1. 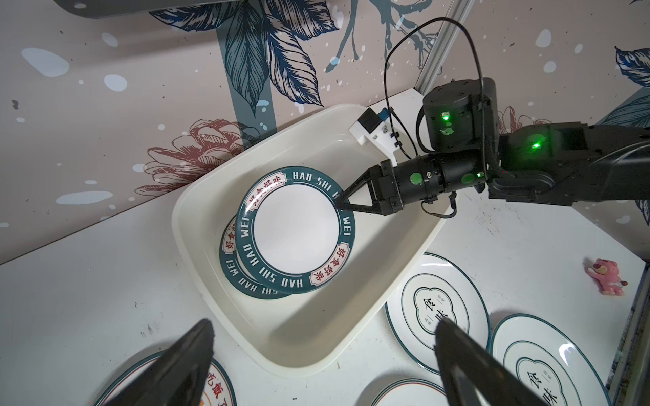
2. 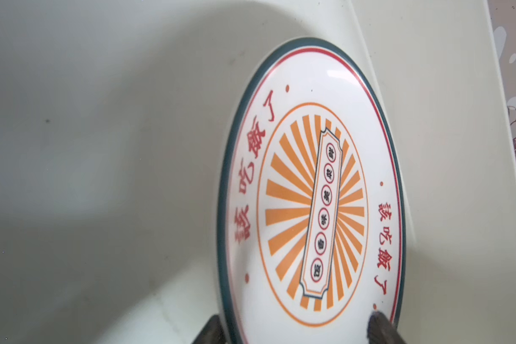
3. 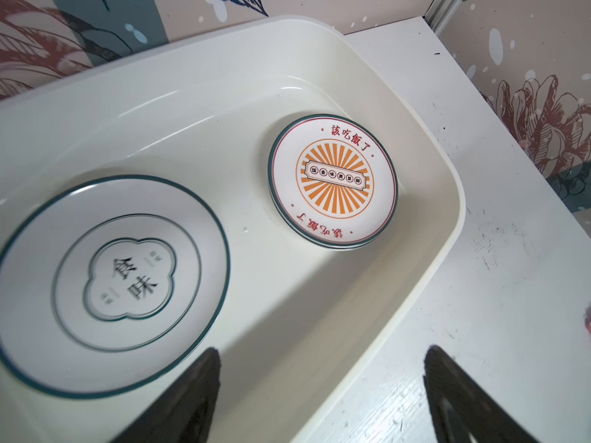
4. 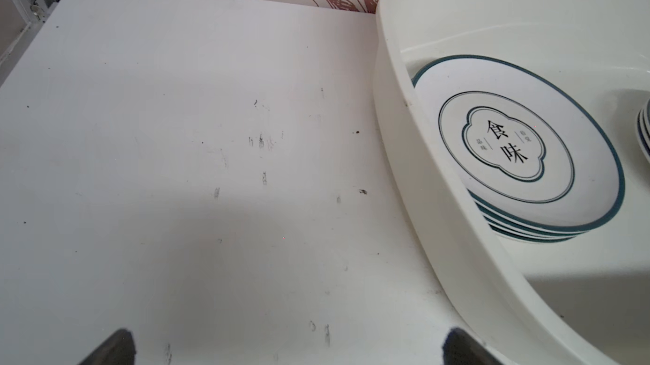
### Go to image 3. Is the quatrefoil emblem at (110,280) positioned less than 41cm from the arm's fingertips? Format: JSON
{"result": true}

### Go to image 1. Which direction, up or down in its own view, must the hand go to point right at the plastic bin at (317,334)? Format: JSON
{"result": "down"}

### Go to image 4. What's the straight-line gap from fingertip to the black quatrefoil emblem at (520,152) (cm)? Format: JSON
{"result_cm": 28.0}

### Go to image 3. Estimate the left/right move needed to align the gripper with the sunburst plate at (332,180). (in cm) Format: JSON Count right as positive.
{"right_cm": 2.0}

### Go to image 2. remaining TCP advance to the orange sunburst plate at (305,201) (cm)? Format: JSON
{"result_cm": 5.8}

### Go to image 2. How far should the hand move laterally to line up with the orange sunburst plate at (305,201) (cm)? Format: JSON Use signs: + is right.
{"right_cm": 0.6}

